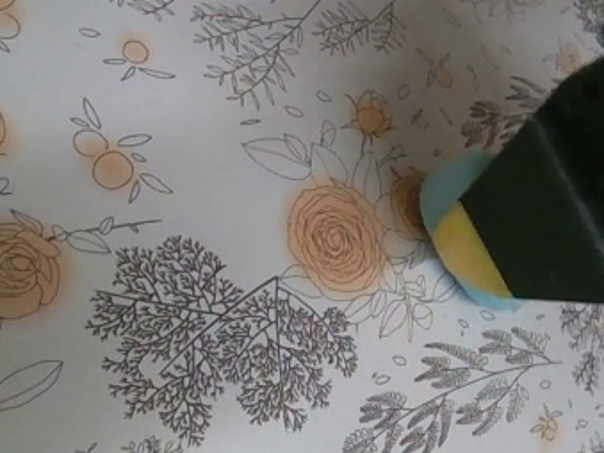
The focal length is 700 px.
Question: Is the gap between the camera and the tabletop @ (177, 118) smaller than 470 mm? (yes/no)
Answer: yes

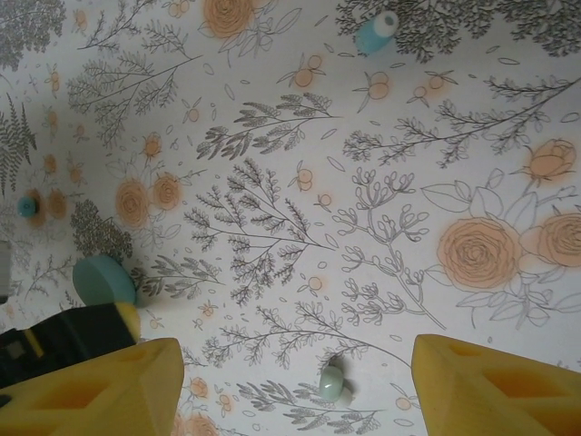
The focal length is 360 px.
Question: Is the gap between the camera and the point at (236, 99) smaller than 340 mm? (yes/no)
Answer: yes

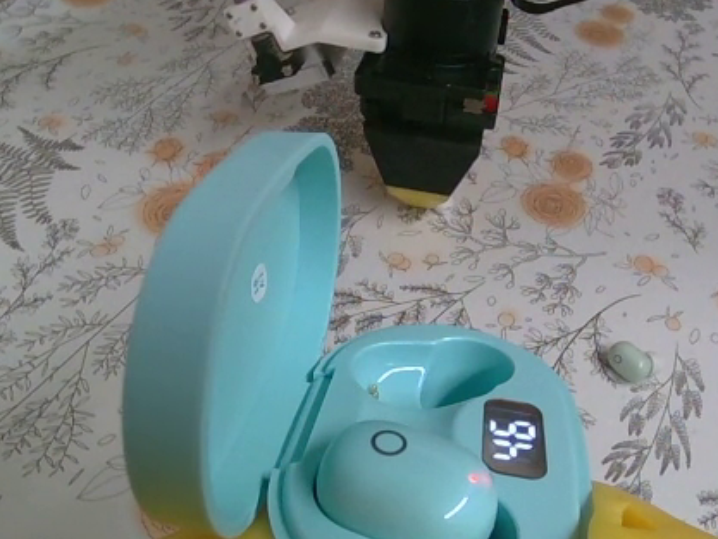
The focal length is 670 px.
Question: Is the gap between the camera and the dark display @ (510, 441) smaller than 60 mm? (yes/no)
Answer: no

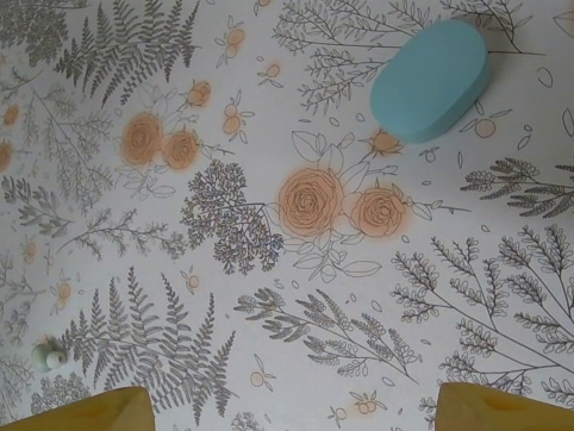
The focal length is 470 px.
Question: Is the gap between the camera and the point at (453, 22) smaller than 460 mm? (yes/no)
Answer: yes

